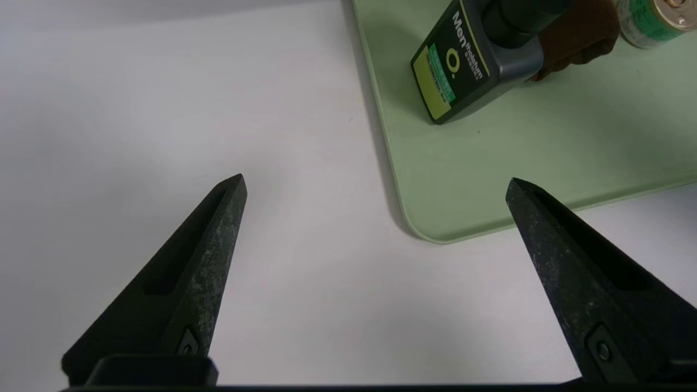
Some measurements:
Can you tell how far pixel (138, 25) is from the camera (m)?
0.276
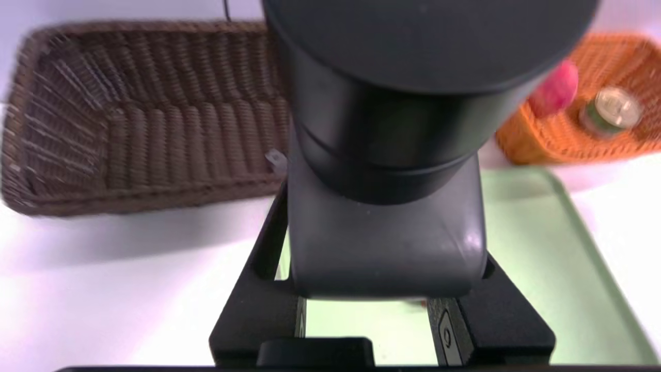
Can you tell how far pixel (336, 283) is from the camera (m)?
0.072
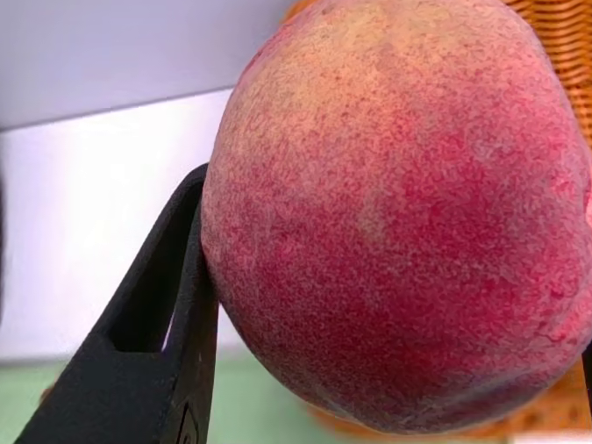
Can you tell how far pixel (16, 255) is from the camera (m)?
0.399
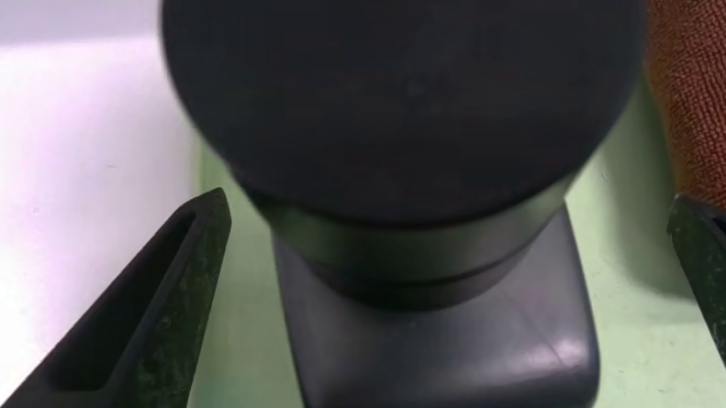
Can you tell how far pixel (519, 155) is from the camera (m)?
0.033
